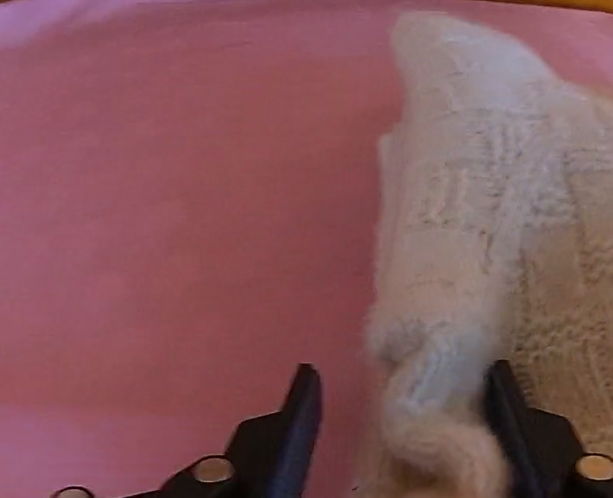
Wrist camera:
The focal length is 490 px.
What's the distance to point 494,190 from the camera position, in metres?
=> 0.130 m
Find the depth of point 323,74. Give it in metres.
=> 0.275 m
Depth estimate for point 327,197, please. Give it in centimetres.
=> 20.6 cm
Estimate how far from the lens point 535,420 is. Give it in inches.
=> 3.2 in
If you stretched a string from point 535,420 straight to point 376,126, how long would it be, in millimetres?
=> 188 mm
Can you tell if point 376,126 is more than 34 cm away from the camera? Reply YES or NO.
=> NO
